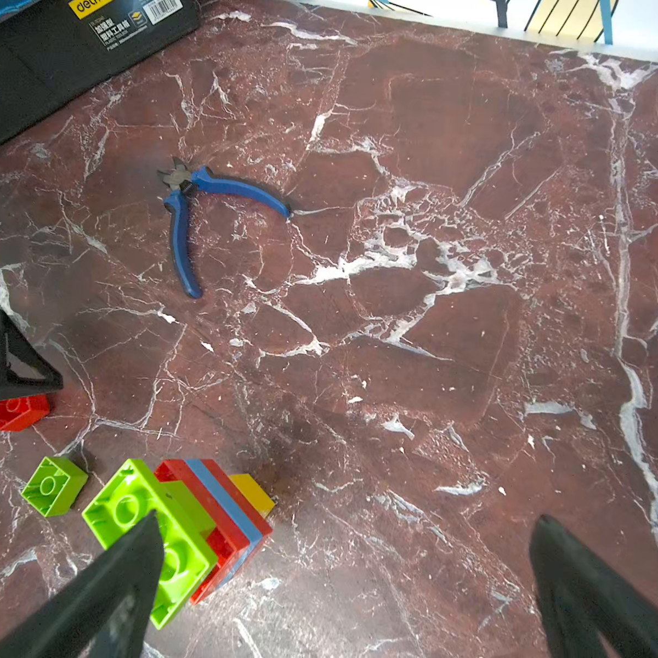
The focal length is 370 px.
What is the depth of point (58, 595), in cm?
6.9
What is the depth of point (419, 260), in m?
0.334
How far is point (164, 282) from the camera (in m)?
0.367
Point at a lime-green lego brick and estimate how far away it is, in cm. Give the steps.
Location: (58, 481)
Endpoints: (33, 473), (74, 499)
Apparent size = √((74 − 33)² + (499 − 473)²) = 49 px
True size ≈ 4.1 cm
Distance from the camera = focal length × true size ÷ apparent size = 370 × 4.1 ÷ 49 = 31.0 cm
